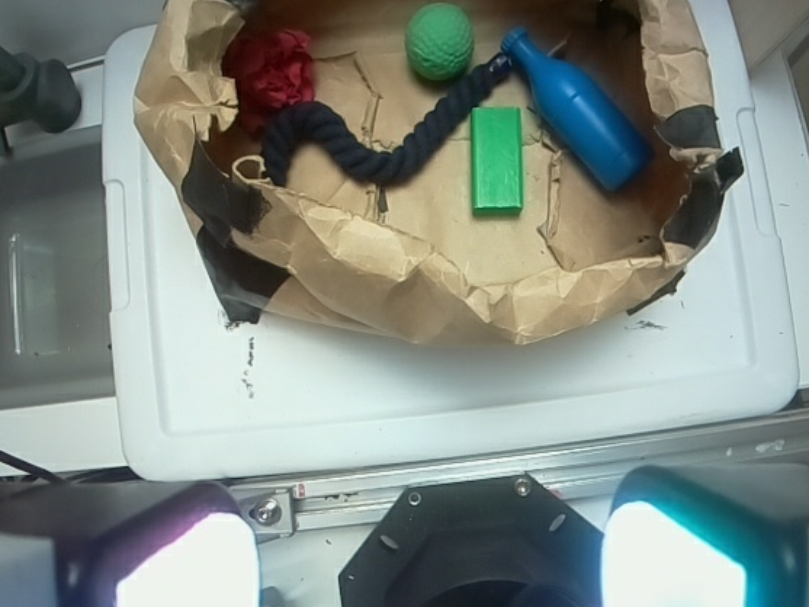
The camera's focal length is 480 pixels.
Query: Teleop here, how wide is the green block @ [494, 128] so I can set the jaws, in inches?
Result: The green block @ [494, 128]: about 1.1 in.
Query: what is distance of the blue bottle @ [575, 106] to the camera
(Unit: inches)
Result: 10.3 in or so.
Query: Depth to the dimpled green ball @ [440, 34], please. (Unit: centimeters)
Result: About 26.6 cm from the camera.
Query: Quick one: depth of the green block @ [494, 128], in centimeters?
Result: Approximately 27.9 cm.
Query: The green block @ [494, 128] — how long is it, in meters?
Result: That's around 0.064 m.
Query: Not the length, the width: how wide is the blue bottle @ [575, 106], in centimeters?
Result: About 3.1 cm.
